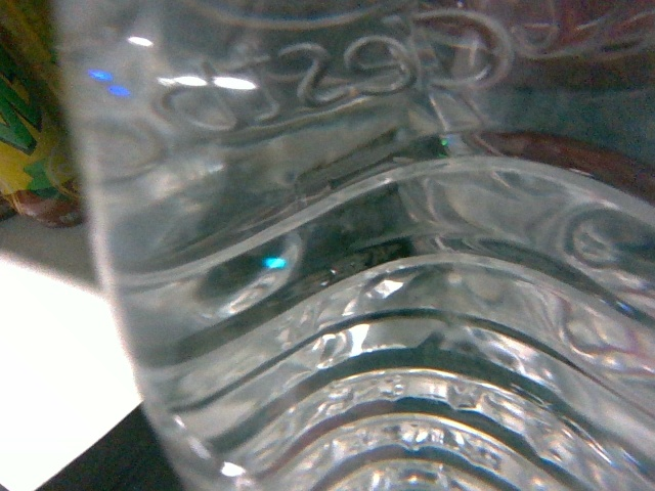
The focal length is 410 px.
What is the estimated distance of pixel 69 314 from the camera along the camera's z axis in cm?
26.6

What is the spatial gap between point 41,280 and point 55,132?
108mm

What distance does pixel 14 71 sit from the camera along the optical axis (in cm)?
26.4

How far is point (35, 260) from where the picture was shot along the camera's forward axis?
12.15 inches

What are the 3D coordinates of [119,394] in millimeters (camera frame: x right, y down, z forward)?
(-117, 77, 220)

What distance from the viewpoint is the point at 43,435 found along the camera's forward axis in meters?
0.210

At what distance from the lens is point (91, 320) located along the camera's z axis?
26.0cm

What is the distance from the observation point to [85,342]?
9.79 inches

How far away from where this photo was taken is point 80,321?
26.0 cm

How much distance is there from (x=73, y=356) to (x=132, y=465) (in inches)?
8.76

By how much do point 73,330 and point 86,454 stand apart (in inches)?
9.10

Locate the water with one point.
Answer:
(338,307)

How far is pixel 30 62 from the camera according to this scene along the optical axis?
0.274 meters

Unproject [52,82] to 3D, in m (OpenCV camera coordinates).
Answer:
(-0.204, -0.123, 0.292)
